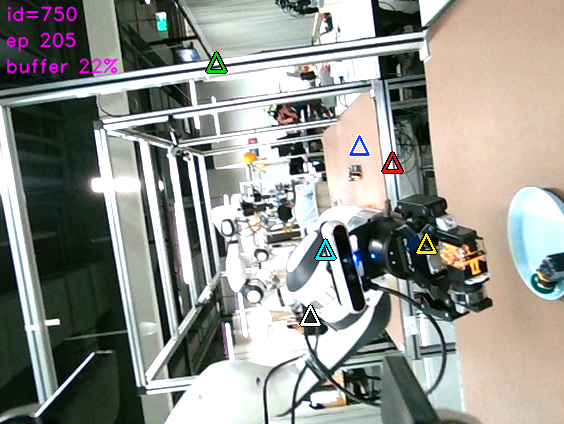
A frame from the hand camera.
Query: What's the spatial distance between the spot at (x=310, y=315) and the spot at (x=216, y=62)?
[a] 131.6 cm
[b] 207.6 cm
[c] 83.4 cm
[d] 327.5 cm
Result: c
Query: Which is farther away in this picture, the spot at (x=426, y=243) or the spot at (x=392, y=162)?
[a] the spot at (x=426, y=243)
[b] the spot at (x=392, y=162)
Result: b
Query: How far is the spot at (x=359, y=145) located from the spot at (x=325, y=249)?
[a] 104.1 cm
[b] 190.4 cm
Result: b
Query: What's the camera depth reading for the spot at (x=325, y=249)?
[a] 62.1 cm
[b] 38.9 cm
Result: a
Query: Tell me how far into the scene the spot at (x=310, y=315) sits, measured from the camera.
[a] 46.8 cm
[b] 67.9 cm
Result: b
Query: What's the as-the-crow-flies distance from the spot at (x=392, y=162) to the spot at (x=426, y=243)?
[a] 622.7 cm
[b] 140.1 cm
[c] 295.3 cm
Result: b
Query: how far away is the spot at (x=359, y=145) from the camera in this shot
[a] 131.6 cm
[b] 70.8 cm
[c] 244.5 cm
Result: c
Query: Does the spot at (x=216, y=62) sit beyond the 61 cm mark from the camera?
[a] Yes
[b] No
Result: a
